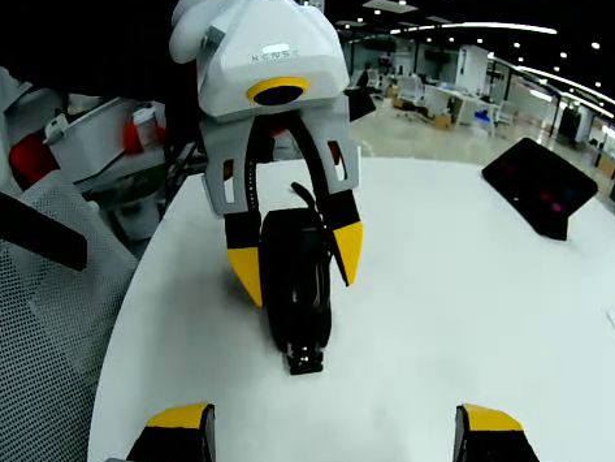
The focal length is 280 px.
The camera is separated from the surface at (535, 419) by 12cm.
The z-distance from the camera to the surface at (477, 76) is 414cm.
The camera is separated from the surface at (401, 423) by 14cm.
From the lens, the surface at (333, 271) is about 27cm away.
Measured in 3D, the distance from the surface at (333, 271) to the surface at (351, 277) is 8cm.
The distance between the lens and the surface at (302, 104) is 15cm.
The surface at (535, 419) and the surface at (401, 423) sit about 11cm from each other.
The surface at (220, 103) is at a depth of 12cm.
